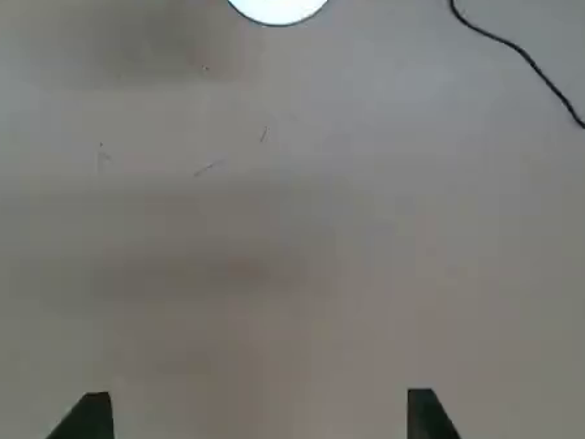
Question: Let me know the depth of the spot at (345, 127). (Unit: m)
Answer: In camera coordinates, the spot at (345, 127) has a depth of 0.584 metres.

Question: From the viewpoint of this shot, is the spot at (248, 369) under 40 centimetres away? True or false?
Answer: False

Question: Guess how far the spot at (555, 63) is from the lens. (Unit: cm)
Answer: Measured from the camera, the spot at (555, 63) is 56.1 centimetres away.

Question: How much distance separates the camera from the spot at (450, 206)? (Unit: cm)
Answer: Looking through the camera, the spot at (450, 206) is about 59.5 centimetres away.

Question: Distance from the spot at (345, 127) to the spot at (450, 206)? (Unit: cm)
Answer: The actual distance between the spot at (450, 206) and the spot at (345, 127) is close to 15.5 centimetres.

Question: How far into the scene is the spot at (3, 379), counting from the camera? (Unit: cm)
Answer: The spot at (3, 379) lies at roughly 65.7 centimetres from the camera.

